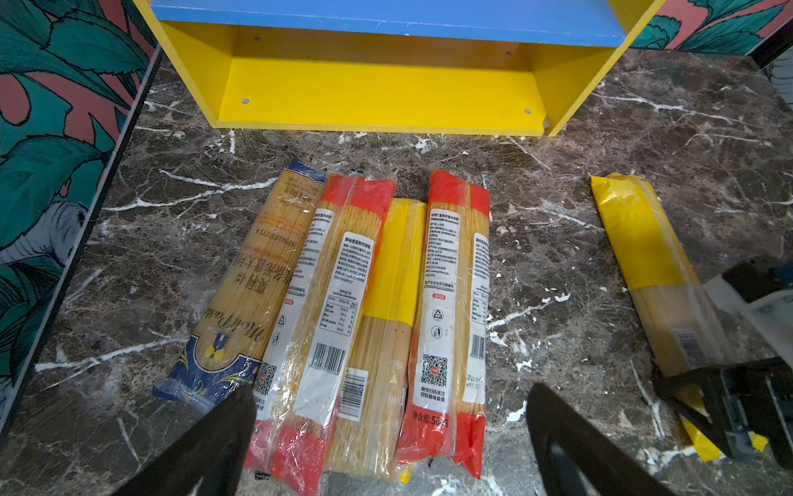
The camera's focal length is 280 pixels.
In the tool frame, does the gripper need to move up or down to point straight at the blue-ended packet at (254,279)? Down
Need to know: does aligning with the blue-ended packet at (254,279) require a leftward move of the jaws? Yes
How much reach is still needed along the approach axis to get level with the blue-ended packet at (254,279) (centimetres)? 17.1 centimetres
